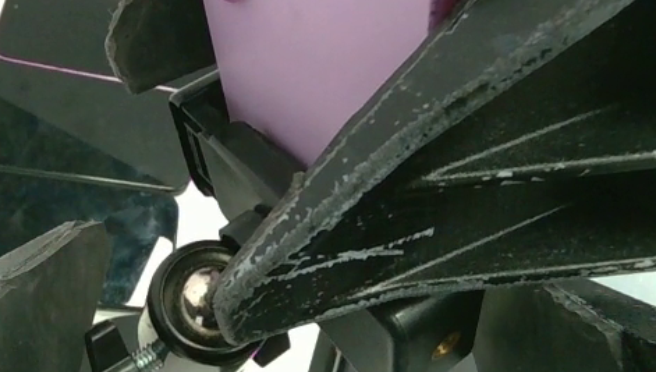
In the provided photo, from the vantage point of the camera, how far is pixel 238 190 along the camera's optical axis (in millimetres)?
130

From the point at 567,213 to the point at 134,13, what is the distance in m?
0.10

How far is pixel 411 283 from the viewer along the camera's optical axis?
9.7 centimetres

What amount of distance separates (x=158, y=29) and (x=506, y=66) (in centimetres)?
9.4

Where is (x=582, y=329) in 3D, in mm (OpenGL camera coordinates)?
(36, -20, -89)

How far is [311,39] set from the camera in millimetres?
100

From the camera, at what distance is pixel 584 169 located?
8.8cm

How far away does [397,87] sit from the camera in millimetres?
78

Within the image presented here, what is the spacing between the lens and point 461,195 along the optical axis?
0.309 ft

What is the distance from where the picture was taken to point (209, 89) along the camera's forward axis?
14.5 centimetres

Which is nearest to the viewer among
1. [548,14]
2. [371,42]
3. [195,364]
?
[548,14]

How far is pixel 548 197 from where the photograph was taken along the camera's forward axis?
10.4 cm

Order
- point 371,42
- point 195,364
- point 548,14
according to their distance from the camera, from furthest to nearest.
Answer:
point 195,364, point 371,42, point 548,14

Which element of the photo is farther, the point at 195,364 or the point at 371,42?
the point at 195,364

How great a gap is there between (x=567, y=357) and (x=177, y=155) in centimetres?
30.0

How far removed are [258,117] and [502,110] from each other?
0.194 ft

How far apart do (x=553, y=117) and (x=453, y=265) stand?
0.03 m

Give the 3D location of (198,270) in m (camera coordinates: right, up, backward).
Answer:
(-0.026, -0.017, -0.118)

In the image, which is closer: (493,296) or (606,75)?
(606,75)

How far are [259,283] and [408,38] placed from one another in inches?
1.59

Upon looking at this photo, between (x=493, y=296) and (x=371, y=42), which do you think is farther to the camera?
(x=493, y=296)

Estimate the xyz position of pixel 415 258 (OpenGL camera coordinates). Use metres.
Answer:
(0.014, -0.011, -0.097)

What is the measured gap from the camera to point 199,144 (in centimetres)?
14.1
